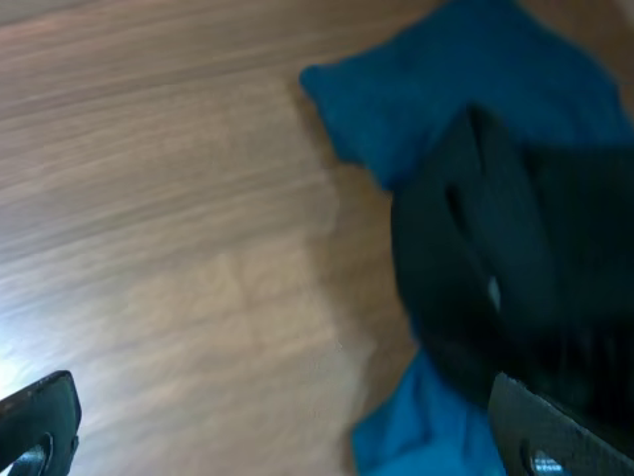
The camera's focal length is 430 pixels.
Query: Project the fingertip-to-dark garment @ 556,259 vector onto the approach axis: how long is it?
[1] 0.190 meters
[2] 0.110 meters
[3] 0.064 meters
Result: [1]
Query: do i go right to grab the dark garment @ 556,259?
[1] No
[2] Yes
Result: [2]
